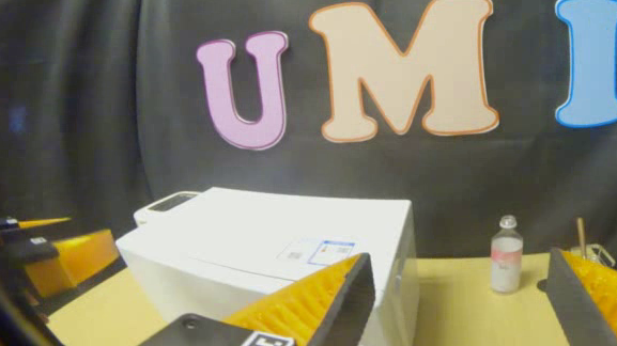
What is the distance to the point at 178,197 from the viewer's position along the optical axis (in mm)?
975

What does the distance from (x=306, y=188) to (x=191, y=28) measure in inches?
21.74

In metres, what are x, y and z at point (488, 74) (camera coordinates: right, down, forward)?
(0.322, -0.205, 0.538)

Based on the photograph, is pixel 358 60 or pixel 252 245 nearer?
pixel 252 245

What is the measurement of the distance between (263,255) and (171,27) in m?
0.760

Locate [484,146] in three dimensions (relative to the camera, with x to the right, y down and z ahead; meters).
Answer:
(0.338, -0.053, 0.598)

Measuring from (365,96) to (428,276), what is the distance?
45.6 centimetres

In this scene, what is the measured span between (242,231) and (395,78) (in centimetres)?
41.8

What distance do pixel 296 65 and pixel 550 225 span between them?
68.3cm

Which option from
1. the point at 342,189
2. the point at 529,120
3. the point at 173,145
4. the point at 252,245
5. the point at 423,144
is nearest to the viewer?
the point at 252,245

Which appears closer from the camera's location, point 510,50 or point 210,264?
point 210,264

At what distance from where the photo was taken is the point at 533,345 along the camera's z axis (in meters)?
0.420

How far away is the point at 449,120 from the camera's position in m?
0.605

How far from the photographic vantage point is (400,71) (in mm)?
606

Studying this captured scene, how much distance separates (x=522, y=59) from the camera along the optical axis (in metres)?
0.499

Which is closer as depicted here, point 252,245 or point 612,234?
point 252,245

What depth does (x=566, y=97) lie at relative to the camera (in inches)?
19.30

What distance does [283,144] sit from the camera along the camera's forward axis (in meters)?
0.797

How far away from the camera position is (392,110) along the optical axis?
64.6 cm

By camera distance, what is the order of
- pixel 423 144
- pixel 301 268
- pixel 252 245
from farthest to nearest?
pixel 423 144
pixel 252 245
pixel 301 268

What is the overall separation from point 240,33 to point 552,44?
0.684 m

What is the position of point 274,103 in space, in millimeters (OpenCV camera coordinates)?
(-83, -172, 768)

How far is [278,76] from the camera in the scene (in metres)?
0.737
